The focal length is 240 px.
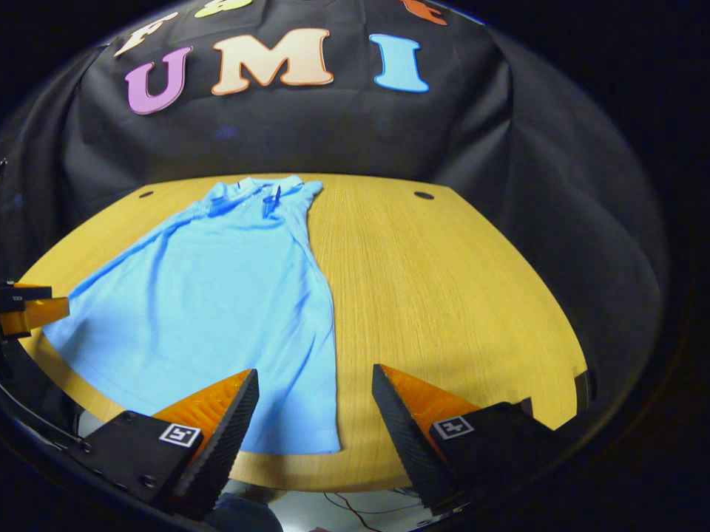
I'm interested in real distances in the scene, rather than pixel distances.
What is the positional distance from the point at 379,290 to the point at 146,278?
300 millimetres

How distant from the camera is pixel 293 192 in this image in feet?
1.62

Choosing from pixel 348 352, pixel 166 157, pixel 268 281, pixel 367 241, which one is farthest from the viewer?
pixel 166 157

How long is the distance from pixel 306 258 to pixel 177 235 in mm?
238

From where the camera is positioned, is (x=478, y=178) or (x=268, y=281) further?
(x=478, y=178)

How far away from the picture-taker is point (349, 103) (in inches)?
20.90

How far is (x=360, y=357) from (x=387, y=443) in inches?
3.59

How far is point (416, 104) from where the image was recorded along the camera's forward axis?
54.5cm

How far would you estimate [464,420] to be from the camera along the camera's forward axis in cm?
7.0

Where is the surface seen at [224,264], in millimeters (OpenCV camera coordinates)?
(-167, -4, 272)

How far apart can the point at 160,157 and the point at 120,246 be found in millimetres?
452

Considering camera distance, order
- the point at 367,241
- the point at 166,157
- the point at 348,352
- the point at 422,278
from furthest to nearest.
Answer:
1. the point at 166,157
2. the point at 367,241
3. the point at 422,278
4. the point at 348,352

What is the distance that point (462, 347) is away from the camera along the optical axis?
0.21m

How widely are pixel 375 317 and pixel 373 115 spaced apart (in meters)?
0.65

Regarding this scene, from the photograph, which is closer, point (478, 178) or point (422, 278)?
point (422, 278)

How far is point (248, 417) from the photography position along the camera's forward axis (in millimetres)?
93

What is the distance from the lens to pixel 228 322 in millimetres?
202

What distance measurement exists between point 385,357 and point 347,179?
0.58 metres

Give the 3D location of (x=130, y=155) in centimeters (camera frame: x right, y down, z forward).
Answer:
(-68.1, -42.4, 40.5)

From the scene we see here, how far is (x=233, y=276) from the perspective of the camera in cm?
25.6

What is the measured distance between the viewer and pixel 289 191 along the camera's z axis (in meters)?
0.49

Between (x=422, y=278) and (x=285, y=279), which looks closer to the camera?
(x=285, y=279)

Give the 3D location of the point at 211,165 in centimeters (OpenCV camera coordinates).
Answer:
(-44.2, -37.9, 59.0)
